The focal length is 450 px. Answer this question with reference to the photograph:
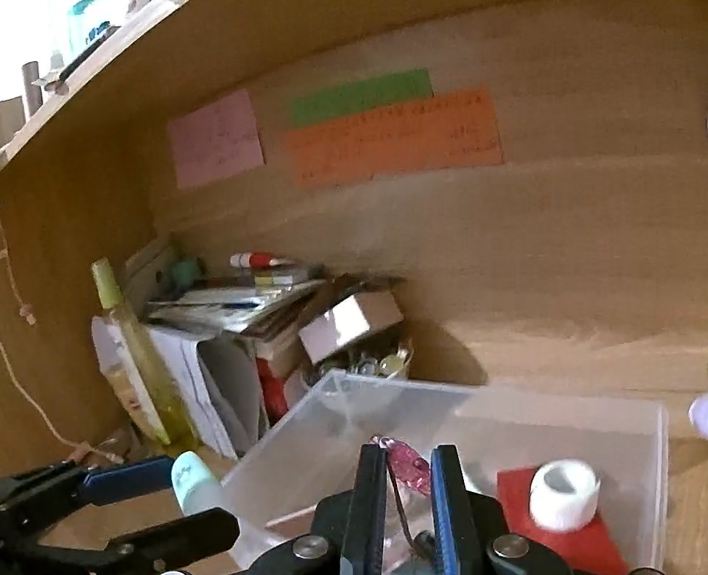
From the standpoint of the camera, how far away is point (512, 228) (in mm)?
361

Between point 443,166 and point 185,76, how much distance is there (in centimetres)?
23.2

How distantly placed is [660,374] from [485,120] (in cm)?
27.0

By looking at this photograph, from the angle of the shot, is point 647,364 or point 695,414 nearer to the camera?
point 695,414

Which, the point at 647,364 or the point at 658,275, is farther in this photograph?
the point at 647,364

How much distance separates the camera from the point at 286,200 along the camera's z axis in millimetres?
464

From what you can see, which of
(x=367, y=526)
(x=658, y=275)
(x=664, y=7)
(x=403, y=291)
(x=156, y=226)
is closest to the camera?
(x=367, y=526)

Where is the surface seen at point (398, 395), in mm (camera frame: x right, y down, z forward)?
(34, 81, 333)

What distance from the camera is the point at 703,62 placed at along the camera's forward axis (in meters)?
0.23

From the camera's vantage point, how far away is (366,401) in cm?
35.5

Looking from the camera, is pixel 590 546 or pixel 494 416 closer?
pixel 590 546

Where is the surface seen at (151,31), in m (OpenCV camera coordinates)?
(-0.106, -0.134, 0.189)

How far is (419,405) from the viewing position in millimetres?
326

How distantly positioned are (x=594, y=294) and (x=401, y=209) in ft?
0.61

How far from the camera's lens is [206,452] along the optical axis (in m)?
0.43

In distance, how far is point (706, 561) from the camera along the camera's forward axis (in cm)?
17.3

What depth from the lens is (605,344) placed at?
13.82 inches

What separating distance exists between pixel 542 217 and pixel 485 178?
57 millimetres

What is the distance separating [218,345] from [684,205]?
0.41 m

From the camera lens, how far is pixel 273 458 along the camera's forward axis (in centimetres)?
29.8

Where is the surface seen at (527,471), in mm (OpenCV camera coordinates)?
(114, 120, 264)

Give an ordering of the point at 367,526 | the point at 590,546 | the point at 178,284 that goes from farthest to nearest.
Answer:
the point at 178,284 > the point at 590,546 > the point at 367,526

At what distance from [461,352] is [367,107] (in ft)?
0.82
